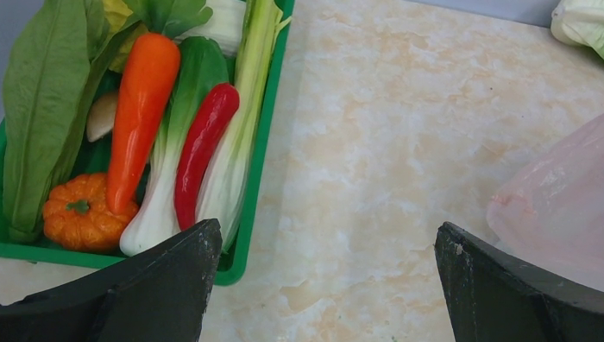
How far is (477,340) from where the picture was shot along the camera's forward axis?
0.339 feet

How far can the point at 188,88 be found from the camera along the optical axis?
379 mm

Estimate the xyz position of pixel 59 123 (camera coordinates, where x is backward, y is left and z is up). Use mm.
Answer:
(-346, 217, 43)

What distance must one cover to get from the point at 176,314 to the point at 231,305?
27.8 centimetres

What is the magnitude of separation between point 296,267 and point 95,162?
238 millimetres

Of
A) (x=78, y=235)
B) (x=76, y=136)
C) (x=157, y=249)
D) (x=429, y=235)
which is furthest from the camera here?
(x=429, y=235)

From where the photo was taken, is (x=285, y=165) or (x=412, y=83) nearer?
(x=285, y=165)

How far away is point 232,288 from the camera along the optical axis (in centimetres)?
37.7

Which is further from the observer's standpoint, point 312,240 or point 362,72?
point 362,72

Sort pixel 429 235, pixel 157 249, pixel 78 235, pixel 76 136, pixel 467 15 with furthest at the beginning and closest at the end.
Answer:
1. pixel 467 15
2. pixel 429 235
3. pixel 76 136
4. pixel 78 235
5. pixel 157 249

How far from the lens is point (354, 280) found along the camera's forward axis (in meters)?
0.39

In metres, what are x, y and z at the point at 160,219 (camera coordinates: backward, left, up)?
(-0.341, 0.126, -0.044)

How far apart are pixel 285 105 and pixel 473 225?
27.2 centimetres

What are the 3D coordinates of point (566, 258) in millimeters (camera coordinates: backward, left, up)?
(-225, -169, -56)

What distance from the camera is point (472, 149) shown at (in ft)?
1.55

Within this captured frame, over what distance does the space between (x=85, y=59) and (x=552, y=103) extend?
0.58 meters

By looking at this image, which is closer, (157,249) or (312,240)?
(157,249)

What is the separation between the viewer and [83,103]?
14.18 inches

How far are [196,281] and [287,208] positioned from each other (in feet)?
0.96

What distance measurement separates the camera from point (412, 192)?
44.0 centimetres

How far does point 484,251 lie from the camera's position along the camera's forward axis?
0.342ft

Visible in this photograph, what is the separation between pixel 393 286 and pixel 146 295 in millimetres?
343

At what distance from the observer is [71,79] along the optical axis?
0.34 meters
